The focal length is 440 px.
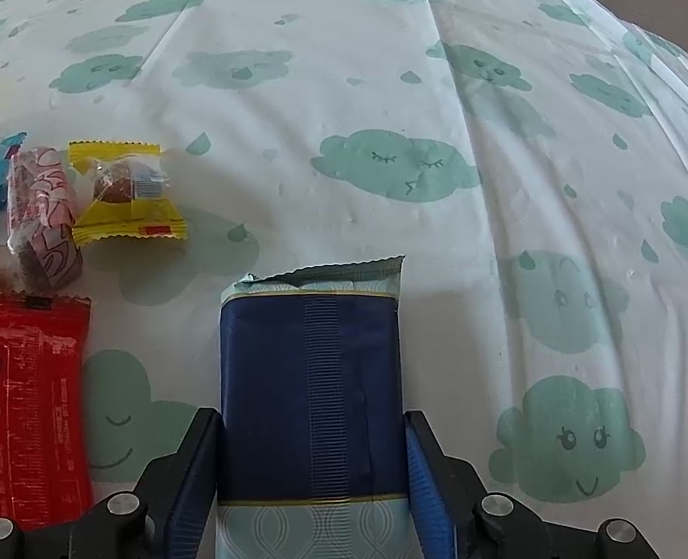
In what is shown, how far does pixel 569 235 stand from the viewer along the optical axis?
173 millimetres

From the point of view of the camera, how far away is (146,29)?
9.76 inches

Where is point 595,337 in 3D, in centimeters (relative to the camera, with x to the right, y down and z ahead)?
(9.7, 2.1, 14.8)

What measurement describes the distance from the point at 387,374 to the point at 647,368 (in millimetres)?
114

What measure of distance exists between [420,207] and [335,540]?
0.413 ft

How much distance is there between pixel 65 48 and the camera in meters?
0.24

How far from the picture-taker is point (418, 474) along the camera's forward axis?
0.307 ft

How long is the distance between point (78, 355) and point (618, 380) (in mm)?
191

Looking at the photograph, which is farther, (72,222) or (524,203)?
(524,203)

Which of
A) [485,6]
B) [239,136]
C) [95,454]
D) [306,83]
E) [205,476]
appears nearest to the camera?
[205,476]

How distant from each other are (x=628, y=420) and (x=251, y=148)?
188 mm

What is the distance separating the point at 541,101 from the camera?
0.23m

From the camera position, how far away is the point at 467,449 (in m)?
0.12

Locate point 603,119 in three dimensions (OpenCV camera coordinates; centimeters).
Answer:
(16.5, -10.3, 23.0)

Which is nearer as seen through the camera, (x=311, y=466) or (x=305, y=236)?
(x=311, y=466)

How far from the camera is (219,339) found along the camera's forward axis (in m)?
0.12

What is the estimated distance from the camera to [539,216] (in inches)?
6.94

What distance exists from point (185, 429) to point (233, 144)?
0.12 metres

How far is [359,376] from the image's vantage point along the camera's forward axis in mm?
117

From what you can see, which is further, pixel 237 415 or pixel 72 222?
pixel 72 222

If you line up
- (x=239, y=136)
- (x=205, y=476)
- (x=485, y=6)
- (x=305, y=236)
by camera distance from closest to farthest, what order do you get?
(x=205, y=476) → (x=305, y=236) → (x=239, y=136) → (x=485, y=6)

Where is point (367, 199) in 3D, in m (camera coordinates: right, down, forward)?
(0.010, -0.032, 0.172)

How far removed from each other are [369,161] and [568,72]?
0.630 feet
